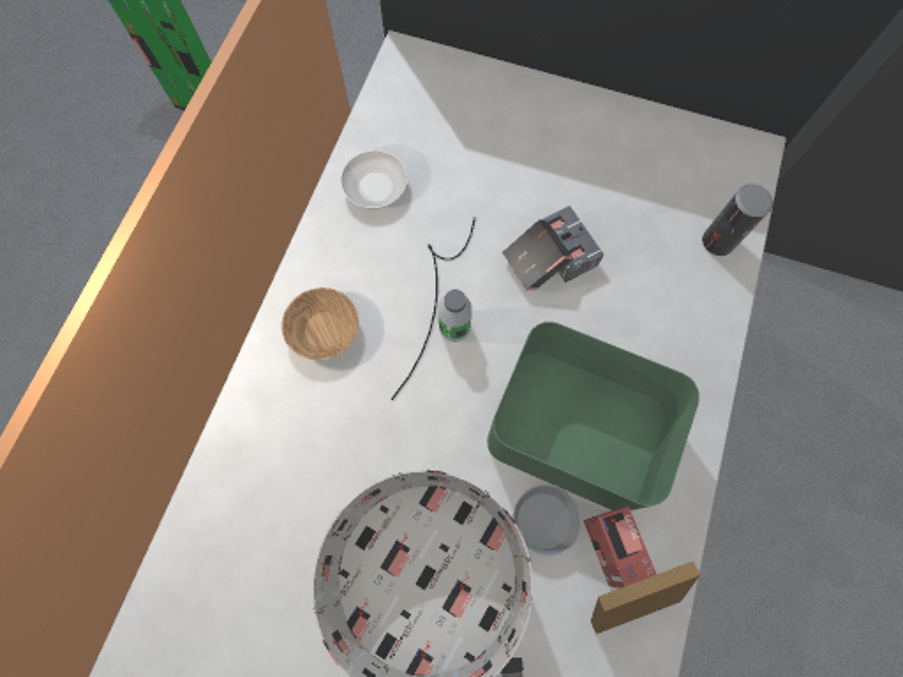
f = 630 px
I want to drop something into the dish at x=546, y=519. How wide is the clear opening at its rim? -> 9.0 centimetres.
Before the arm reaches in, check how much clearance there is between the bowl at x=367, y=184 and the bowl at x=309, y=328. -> 14.9 centimetres.
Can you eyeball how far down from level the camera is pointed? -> 72°.
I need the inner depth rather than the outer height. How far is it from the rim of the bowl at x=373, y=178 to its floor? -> 2.4 centimetres.
